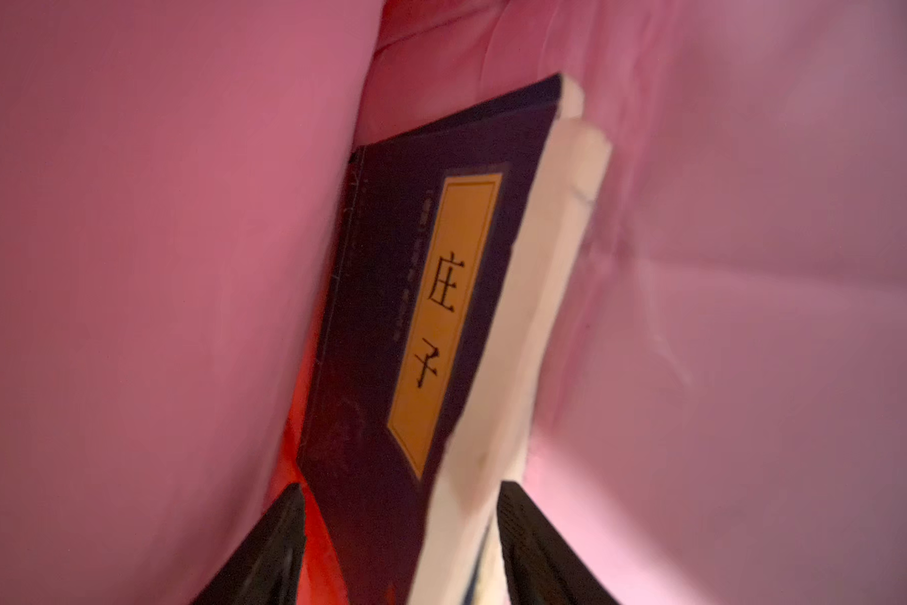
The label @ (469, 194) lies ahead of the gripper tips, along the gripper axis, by 0.04 m.
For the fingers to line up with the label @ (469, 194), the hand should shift 0.02 m to the right.
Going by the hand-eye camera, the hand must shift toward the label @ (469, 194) up.
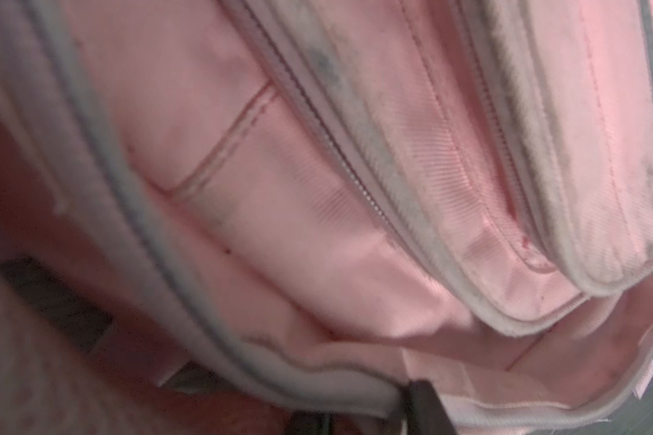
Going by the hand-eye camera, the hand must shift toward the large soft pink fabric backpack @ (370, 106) up.
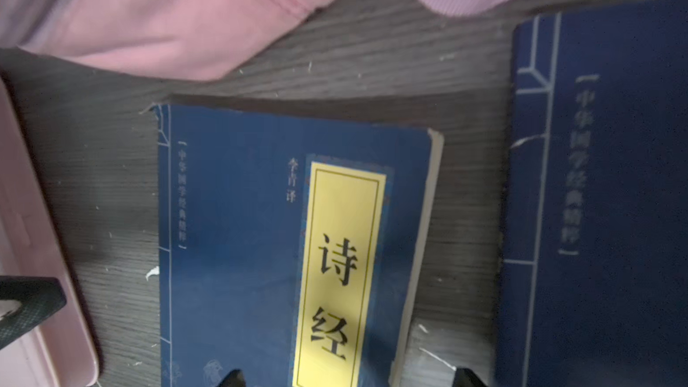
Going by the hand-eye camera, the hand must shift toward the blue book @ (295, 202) up.
